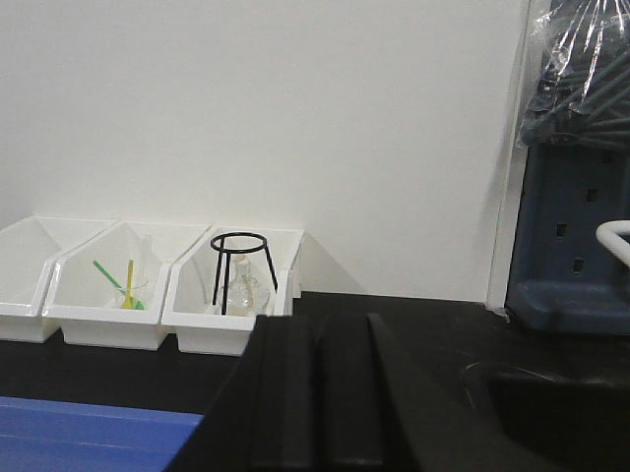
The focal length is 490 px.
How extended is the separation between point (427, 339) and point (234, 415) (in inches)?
25.97

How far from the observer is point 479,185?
76.2 cm

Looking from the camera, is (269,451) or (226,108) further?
(226,108)

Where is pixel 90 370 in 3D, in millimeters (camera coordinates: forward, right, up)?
(613, -277, -186)

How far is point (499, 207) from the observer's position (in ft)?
2.523

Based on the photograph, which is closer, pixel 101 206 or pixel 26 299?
pixel 26 299

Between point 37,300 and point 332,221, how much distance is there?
17.11 inches

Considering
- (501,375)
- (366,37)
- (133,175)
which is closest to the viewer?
(501,375)

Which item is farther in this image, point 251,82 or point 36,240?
point 36,240

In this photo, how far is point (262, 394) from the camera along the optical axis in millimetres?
83

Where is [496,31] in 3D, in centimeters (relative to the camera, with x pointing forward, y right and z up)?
(69.7, 26.3, 27.1)

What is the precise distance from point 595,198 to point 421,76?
0.313 m

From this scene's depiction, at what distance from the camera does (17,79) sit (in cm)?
77.6

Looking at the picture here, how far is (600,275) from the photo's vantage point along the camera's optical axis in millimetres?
757

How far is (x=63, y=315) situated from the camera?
626mm

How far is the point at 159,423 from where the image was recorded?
47.8 cm

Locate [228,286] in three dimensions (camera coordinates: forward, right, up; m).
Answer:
(0.677, -0.116, -0.091)

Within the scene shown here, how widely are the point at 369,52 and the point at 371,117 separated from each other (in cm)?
9.4

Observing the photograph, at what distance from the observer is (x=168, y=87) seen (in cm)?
76.0

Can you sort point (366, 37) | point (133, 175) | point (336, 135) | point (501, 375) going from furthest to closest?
1. point (133, 175)
2. point (336, 135)
3. point (366, 37)
4. point (501, 375)

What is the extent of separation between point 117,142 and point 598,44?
2.329 feet

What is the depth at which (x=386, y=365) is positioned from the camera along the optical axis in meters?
0.091

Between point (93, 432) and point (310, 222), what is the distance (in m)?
0.438
